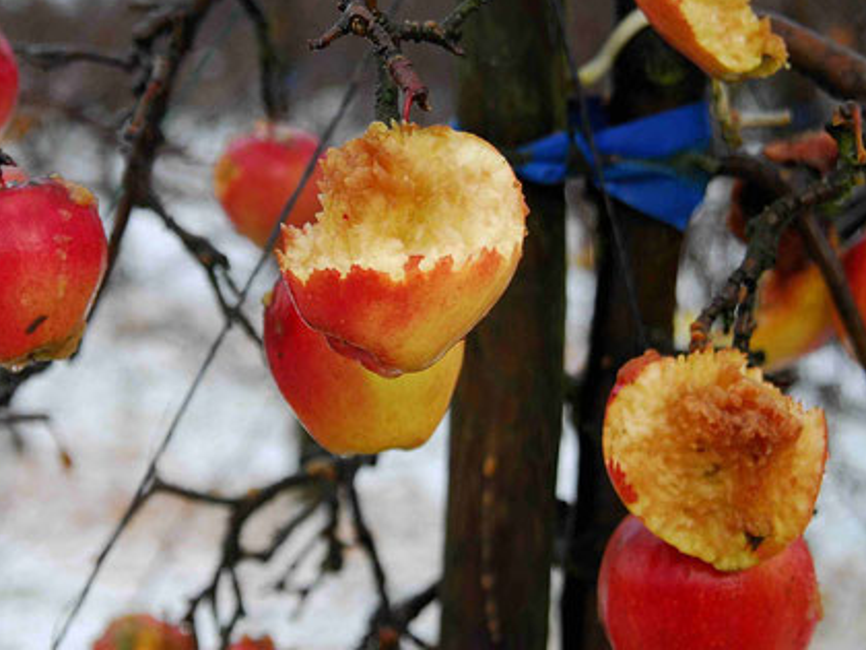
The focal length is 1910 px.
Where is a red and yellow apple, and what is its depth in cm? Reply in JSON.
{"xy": [405, 244], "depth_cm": 63.8}
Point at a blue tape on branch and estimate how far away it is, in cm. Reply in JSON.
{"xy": [634, 159], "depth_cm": 90.4}
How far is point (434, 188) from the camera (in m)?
0.635
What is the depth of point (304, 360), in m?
0.782
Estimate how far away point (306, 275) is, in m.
0.631
